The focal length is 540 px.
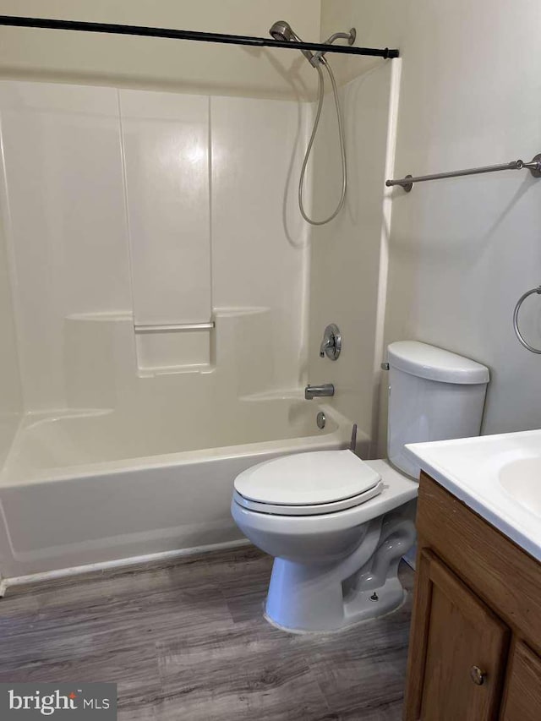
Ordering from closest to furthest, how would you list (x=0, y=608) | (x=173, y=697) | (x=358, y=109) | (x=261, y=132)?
1. (x=173, y=697)
2. (x=0, y=608)
3. (x=358, y=109)
4. (x=261, y=132)

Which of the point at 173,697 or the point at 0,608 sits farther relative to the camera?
the point at 0,608

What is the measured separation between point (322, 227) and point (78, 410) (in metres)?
1.45

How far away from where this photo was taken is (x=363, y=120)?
2096mm

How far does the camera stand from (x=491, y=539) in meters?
0.90

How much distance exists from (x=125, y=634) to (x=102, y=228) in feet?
5.47

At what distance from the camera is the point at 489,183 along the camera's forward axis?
1498mm

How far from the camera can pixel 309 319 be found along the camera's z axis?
9.20ft

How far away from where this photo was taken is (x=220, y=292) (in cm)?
266

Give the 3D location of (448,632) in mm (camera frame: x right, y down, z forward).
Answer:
(348, 533, 1055)

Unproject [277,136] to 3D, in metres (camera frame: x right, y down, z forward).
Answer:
(0.03, -1.07, 2.58)

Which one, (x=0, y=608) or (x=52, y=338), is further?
(x=52, y=338)

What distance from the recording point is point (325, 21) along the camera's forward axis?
98.4 inches

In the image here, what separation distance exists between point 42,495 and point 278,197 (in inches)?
67.2

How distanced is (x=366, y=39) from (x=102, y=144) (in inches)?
46.4

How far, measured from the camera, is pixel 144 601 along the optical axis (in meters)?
1.83

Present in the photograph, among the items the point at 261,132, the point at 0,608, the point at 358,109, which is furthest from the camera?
the point at 261,132

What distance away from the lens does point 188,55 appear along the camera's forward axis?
2412mm

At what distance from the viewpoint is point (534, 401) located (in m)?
1.41

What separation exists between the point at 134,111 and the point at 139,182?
295mm

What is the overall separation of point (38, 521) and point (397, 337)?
4.73 ft

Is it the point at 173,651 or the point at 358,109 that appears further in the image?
the point at 358,109

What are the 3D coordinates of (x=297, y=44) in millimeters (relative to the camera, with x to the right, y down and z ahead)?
(94, -1117, 1904)
